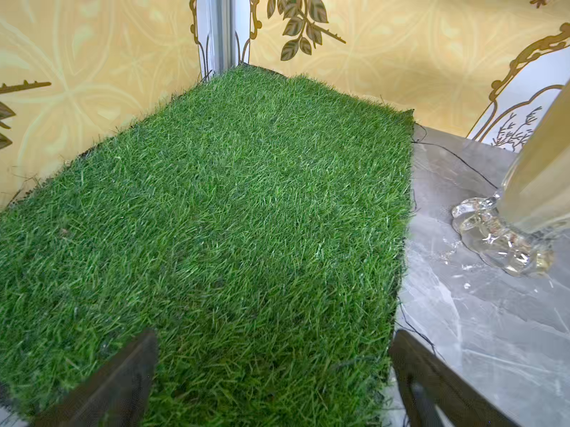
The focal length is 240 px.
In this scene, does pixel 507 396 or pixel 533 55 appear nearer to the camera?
pixel 507 396

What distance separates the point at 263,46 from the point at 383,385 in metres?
0.500

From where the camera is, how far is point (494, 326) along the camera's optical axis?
0.684ft

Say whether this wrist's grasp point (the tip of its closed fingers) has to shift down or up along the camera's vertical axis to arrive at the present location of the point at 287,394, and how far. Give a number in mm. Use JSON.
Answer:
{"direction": "down", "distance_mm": 53}

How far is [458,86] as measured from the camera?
1.322 feet

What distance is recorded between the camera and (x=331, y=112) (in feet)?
1.225

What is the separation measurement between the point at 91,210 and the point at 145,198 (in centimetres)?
4.5

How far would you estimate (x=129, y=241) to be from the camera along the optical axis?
7.52 inches

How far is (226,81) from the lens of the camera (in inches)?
15.89

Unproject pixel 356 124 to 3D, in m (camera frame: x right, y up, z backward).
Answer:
(0.106, 0.125, -0.360)

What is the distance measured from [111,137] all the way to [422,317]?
0.369m

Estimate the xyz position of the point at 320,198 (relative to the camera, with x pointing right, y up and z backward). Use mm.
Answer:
(37, 16, -255)

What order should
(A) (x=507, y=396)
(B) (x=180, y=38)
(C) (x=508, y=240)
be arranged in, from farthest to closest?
(B) (x=180, y=38), (C) (x=508, y=240), (A) (x=507, y=396)

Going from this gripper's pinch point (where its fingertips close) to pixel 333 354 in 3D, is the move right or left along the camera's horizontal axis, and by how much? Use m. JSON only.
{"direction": "right", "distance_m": 0.037}

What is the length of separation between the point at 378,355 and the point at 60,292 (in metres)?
0.220

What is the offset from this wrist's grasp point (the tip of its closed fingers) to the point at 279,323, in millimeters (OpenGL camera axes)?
(2, -24, -74)

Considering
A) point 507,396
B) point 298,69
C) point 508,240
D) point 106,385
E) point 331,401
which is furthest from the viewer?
point 298,69

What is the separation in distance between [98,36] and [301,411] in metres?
0.359

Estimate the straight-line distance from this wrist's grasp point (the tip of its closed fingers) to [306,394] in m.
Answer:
0.075

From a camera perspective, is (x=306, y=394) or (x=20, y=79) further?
(x=20, y=79)

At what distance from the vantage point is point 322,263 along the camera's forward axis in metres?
0.204

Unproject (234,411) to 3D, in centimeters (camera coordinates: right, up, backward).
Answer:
(-2.9, -10.5, -13.7)

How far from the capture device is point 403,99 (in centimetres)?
43.6

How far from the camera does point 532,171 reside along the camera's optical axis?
21.0 centimetres

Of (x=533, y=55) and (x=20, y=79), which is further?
(x=533, y=55)

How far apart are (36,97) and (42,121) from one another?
1.9 centimetres

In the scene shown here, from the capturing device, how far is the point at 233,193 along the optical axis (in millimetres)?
243
